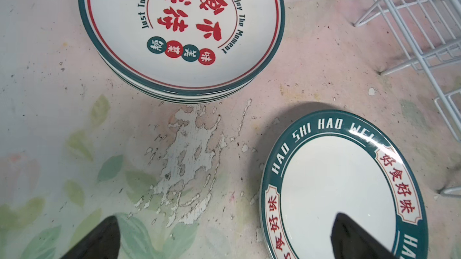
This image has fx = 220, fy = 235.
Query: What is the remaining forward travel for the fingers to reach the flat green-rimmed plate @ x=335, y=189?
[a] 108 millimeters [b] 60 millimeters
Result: a
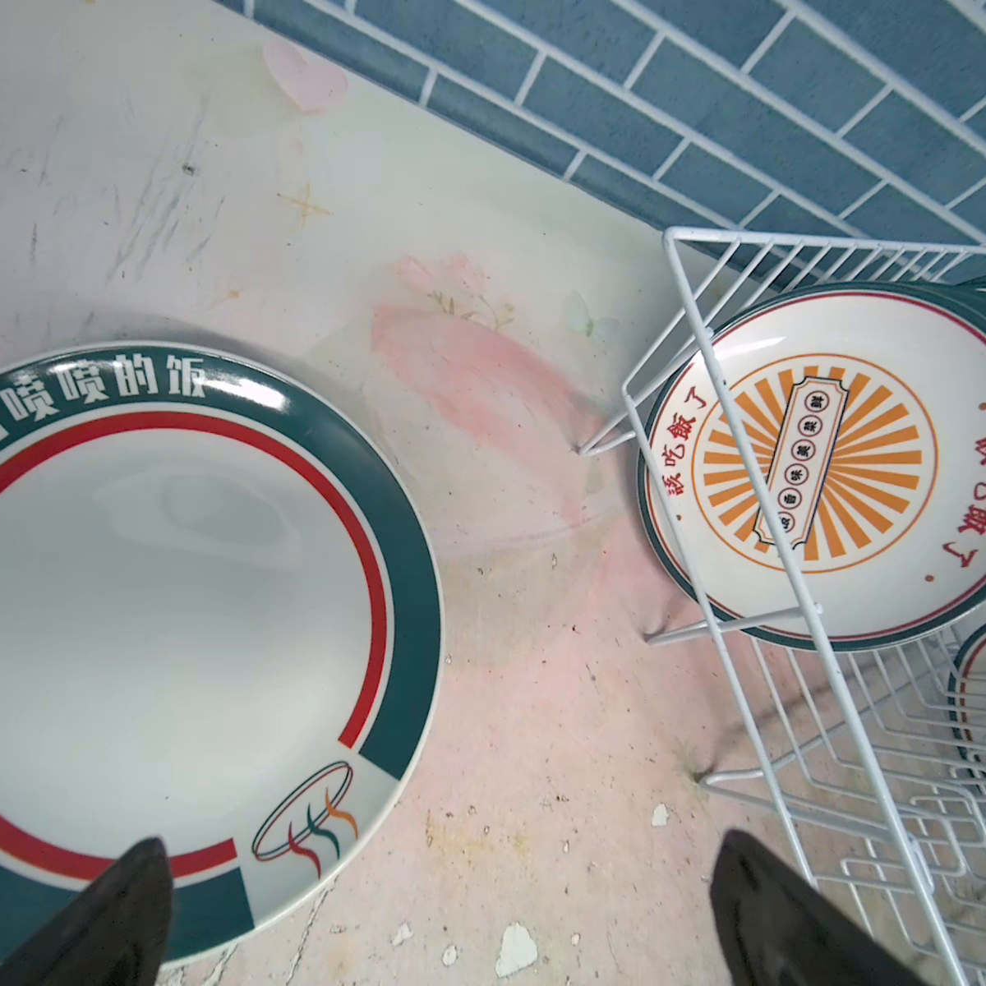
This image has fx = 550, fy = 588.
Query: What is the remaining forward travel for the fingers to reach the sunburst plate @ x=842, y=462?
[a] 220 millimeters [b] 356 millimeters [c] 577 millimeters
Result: a
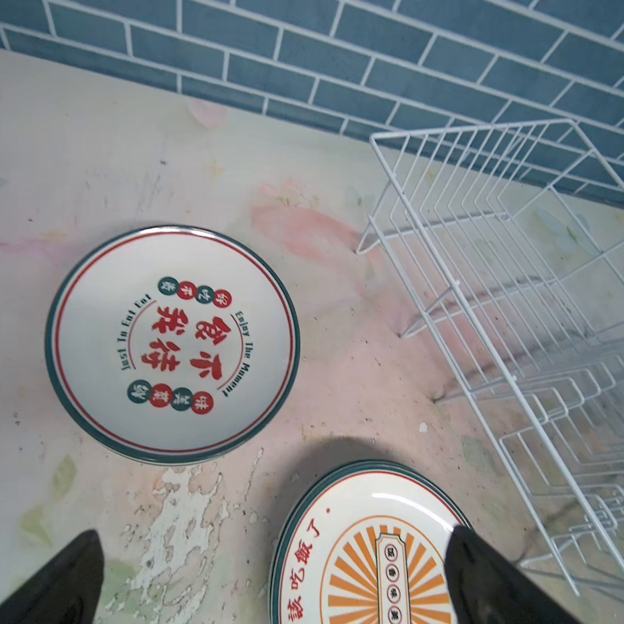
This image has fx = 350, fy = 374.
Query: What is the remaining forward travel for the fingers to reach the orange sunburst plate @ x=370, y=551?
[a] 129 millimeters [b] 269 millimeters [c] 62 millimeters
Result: a
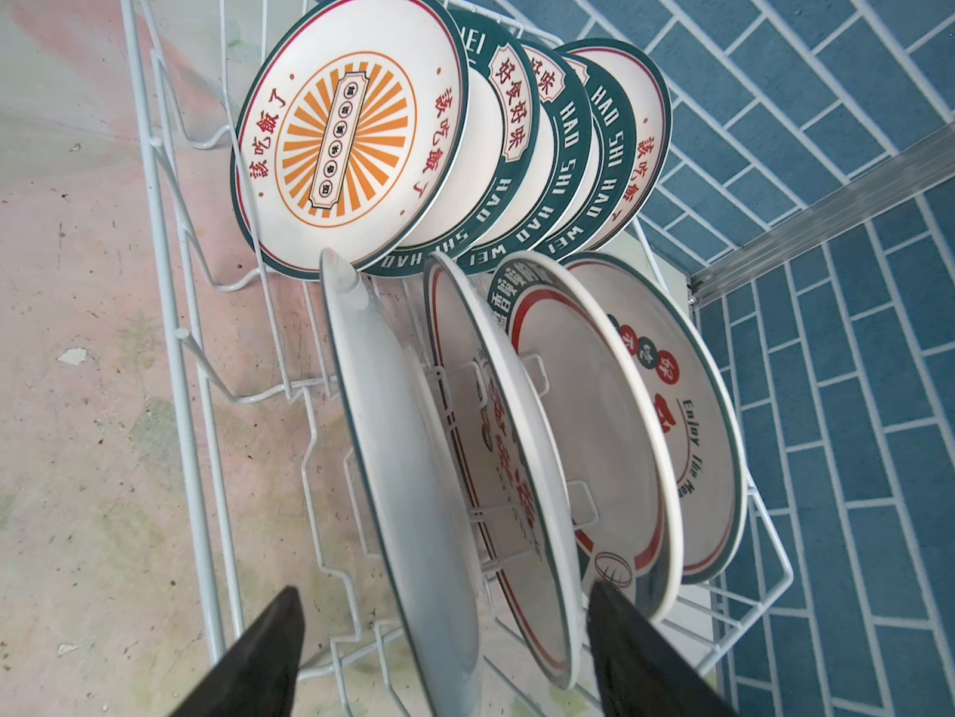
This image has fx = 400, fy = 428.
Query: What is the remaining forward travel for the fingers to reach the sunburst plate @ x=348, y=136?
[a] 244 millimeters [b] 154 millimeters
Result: a
